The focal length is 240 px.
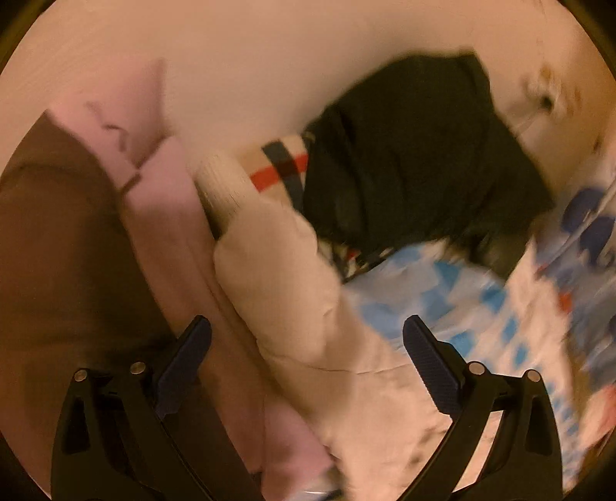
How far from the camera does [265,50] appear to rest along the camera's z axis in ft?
0.48

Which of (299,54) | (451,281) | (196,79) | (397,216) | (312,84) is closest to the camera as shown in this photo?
(196,79)

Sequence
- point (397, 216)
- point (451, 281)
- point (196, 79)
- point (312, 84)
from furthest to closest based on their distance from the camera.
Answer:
point (451, 281)
point (397, 216)
point (312, 84)
point (196, 79)

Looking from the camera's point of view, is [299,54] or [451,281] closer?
[299,54]

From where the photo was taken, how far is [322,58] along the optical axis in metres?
0.19

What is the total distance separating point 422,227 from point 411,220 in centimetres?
3.2

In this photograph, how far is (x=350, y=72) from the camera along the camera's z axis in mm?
221

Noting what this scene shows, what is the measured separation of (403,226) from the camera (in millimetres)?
279

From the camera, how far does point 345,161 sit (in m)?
0.24

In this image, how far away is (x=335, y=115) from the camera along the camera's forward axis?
246 mm

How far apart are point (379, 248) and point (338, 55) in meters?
0.24

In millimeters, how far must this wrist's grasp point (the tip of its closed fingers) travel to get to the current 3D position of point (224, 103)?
183

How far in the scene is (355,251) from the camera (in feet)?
0.91

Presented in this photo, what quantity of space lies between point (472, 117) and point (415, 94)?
92mm

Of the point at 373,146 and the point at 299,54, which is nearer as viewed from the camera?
the point at 299,54

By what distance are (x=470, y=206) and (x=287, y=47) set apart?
0.32 meters

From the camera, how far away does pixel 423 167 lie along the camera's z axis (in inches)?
9.78

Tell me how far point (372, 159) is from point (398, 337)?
0.22m

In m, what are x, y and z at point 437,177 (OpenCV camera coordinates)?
(0.166, -0.093, 0.257)

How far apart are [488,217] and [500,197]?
0.145 feet

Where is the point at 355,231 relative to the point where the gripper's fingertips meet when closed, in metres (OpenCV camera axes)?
(0.055, -0.058, 0.130)

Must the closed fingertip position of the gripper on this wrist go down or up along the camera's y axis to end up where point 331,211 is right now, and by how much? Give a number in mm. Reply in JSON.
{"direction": "up", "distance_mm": 78}

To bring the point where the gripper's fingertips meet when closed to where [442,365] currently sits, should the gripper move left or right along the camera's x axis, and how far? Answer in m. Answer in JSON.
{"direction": "right", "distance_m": 0.050}

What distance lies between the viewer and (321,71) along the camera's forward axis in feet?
0.66

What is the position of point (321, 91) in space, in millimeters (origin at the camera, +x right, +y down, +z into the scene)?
(17, -181, 225)

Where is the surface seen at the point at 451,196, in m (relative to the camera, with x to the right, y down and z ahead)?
(0.200, -0.076, 0.275)
